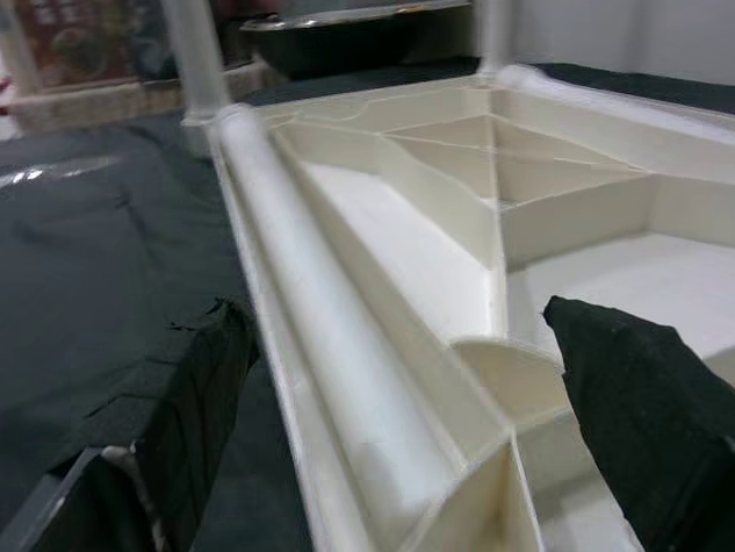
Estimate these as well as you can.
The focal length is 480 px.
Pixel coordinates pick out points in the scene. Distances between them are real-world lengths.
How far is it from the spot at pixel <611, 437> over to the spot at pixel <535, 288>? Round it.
14 cm
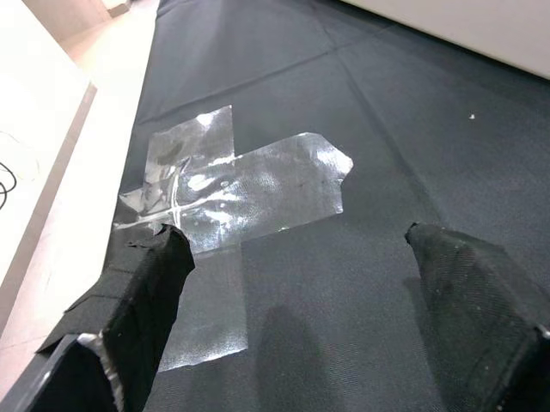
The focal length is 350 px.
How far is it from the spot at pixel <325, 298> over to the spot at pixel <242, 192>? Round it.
7 cm
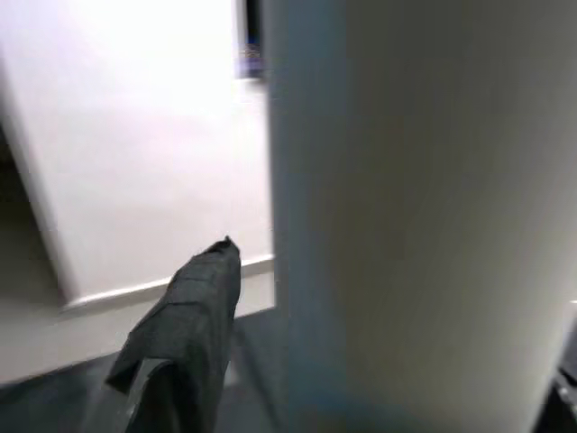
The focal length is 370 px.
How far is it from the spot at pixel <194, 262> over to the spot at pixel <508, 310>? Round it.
7 cm
